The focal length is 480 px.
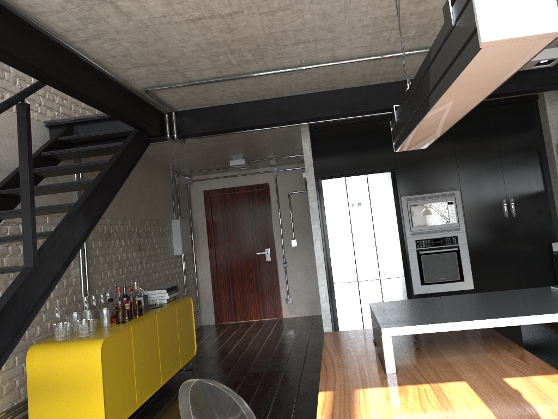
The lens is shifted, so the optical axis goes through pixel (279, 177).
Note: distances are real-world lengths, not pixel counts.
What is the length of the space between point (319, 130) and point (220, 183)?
11.3 feet

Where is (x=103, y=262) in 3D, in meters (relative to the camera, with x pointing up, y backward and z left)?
(-0.85, -4.87, 1.78)

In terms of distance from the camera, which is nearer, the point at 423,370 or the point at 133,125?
the point at 423,370

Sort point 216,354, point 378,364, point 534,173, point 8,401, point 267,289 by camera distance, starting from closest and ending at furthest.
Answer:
point 378,364
point 8,401
point 534,173
point 216,354
point 267,289

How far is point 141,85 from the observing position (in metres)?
3.33

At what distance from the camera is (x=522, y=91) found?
3.75 m

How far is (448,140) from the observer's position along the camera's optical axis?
4.92 m

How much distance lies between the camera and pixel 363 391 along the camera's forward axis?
1.86 m

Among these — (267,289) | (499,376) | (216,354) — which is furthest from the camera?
(267,289)

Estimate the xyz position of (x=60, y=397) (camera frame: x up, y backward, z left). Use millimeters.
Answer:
(-1503, -3300, 1494)

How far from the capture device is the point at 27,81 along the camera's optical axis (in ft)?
13.0

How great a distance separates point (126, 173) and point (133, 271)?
2.45 m

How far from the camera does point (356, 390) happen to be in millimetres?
1878

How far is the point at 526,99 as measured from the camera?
191 inches

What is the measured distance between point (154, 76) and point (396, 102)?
1.90m

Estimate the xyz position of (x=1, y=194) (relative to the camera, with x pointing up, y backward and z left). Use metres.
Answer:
(-0.11, -3.13, 1.80)

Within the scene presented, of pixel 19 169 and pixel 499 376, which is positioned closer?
pixel 499 376

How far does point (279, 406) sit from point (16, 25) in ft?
10.7

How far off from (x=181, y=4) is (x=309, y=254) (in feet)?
19.9

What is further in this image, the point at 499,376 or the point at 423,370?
the point at 423,370

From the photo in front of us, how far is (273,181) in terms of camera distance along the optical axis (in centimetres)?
808

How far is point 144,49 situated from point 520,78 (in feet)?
9.37

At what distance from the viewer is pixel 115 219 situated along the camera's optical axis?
5.28 m
